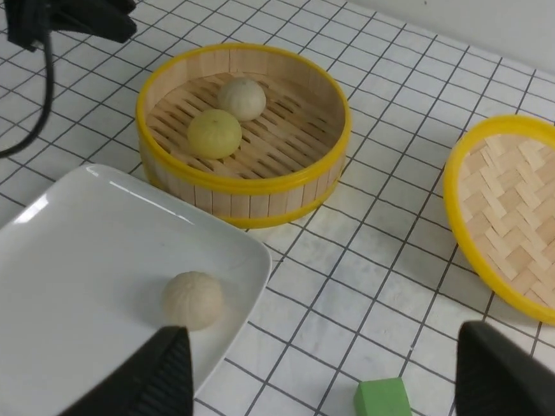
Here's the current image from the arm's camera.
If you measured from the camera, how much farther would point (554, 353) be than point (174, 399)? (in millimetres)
409
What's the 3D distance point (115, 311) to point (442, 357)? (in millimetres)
290
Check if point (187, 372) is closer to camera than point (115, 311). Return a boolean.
true
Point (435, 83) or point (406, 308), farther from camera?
point (435, 83)
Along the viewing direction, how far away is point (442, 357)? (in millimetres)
504
